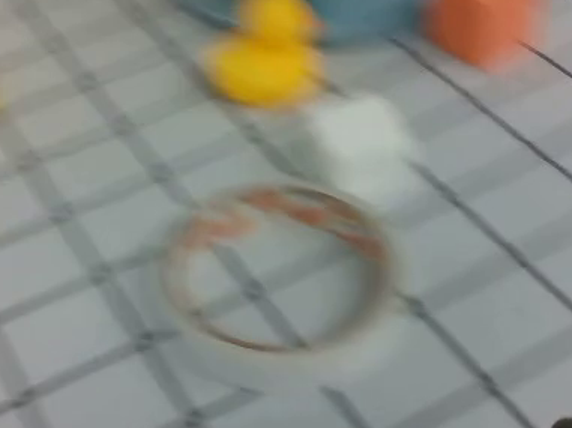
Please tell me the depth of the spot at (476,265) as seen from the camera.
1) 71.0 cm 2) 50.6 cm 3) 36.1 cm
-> 3
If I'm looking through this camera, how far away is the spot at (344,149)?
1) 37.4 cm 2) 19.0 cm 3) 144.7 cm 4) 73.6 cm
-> 1
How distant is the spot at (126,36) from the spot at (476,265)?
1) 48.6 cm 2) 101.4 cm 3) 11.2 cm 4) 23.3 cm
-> 4
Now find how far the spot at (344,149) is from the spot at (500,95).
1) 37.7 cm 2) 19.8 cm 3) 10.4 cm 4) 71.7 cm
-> 3
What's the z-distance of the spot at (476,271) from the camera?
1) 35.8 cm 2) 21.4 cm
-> 1
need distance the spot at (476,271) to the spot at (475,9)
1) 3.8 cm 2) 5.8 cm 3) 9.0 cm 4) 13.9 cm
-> 4
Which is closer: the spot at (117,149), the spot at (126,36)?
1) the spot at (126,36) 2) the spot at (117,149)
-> 2
